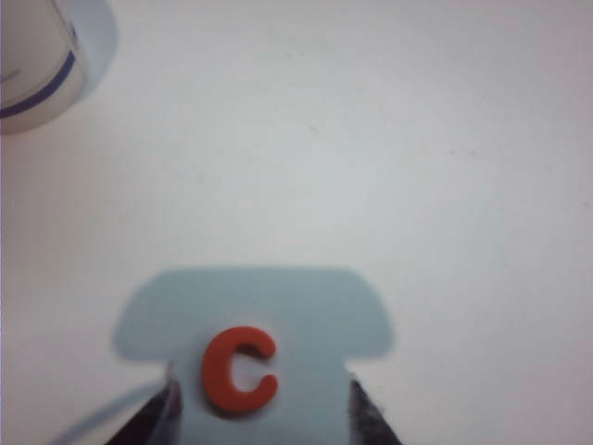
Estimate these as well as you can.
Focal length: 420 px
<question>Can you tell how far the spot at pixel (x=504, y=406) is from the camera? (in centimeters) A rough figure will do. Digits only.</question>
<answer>13</answer>
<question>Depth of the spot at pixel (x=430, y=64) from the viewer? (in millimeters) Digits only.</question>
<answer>168</answer>
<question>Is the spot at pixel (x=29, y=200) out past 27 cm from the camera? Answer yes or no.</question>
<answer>no</answer>
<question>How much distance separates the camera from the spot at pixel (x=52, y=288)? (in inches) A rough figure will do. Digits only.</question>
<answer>5</answer>
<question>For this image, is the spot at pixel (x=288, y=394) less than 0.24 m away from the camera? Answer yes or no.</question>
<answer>yes</answer>
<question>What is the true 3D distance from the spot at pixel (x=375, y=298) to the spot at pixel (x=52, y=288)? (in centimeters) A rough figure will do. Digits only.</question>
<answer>10</answer>
